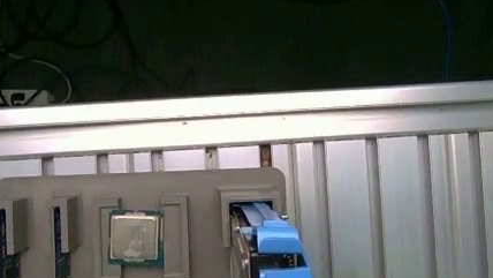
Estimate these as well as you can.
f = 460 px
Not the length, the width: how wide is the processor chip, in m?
0.035
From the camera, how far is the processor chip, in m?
0.312
